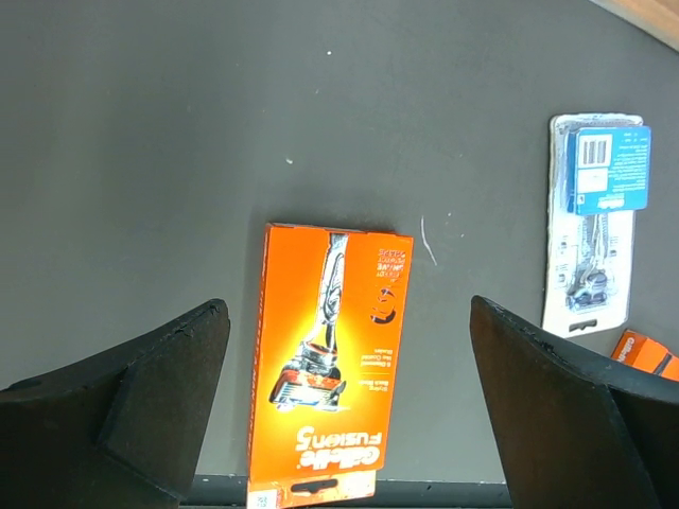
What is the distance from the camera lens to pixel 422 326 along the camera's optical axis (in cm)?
33.0

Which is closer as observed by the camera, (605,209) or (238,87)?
(238,87)

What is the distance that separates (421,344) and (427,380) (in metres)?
0.03

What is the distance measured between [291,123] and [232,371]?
17.2 cm

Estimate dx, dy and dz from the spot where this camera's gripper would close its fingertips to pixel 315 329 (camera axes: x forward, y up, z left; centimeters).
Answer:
(12.6, -3.0, 2.0)

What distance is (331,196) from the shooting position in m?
0.29

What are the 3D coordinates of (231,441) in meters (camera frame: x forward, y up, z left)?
(0.293, -0.133, 0.081)

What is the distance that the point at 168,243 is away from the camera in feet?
0.85

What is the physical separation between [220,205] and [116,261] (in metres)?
0.07

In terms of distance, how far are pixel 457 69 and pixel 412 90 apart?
0.135ft

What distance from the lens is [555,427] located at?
8.7 centimetres

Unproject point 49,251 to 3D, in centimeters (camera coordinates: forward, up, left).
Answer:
(23.8, 0.2, 17.1)

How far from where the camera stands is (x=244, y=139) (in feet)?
0.86

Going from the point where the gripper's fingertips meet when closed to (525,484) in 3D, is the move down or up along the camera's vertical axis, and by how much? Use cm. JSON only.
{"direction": "down", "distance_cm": 3.8}

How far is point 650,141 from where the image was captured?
14.87 inches

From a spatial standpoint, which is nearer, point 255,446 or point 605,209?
point 255,446

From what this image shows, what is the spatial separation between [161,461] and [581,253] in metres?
0.38

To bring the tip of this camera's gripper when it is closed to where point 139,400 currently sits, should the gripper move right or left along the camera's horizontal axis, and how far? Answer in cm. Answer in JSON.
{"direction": "left", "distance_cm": 4.5}

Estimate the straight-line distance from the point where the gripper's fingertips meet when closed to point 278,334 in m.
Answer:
0.13

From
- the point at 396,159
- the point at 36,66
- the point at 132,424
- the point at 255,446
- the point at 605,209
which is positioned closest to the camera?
the point at 132,424

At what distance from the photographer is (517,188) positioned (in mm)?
337

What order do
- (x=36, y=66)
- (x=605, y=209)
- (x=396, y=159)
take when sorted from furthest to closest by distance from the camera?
1. (x=605, y=209)
2. (x=396, y=159)
3. (x=36, y=66)

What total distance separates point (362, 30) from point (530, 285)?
0.811 feet

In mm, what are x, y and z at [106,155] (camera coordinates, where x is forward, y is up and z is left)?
(239, 58, 139)

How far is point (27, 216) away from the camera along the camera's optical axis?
0.23 meters

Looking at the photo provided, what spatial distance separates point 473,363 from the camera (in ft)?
1.16

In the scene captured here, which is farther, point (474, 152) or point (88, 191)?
point (474, 152)
